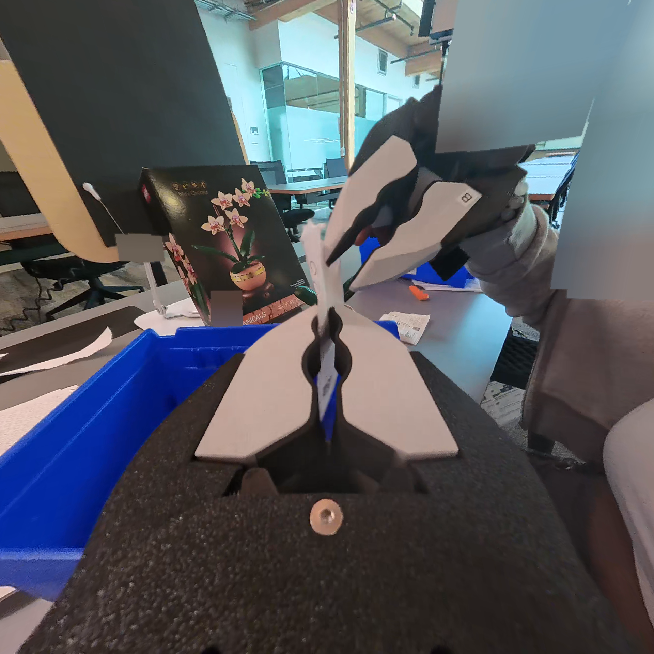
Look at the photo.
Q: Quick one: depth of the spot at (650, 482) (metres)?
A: That's 0.184 metres.
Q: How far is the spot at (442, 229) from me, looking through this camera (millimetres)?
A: That's 154 millimetres.
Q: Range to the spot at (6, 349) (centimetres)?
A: The spot at (6, 349) sits about 47.4 centimetres away.
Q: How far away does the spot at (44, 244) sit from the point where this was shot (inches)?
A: Approximately 53.0 inches.
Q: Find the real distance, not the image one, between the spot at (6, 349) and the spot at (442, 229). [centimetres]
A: 70.2 centimetres
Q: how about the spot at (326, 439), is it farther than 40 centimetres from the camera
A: Nope.
